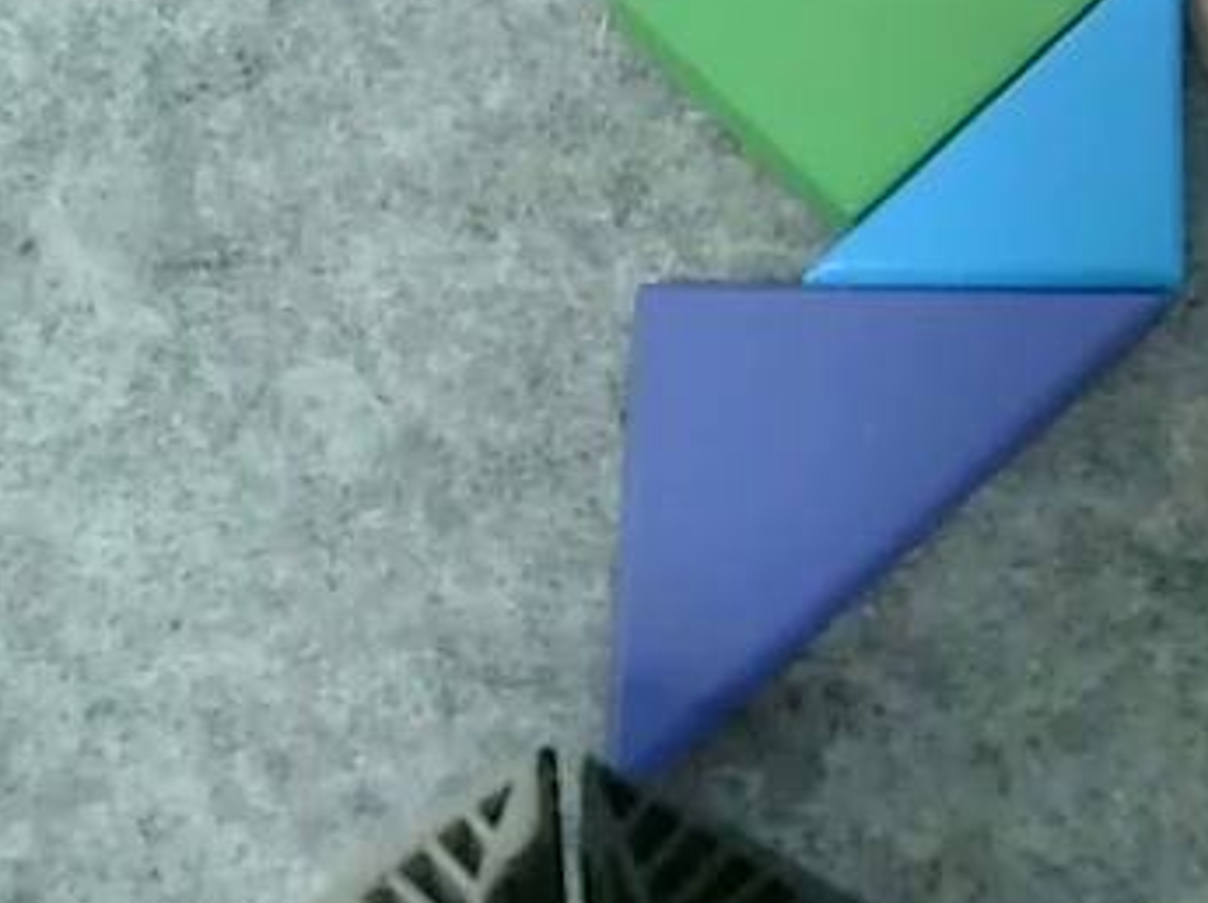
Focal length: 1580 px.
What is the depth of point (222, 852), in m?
0.15
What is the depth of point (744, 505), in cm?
13.9
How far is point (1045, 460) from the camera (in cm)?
14.6
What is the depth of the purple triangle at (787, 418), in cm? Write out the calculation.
Actual span ≈ 3.3 cm
Edges: (666, 284), (906, 549)
Span in the image = sqrt((906 - 666)^2 + (549 - 284)^2) = 358 px
Distance from the camera = focal length * actual span / span in the image = 1580 * 3.3 / 358 = 14.6 cm
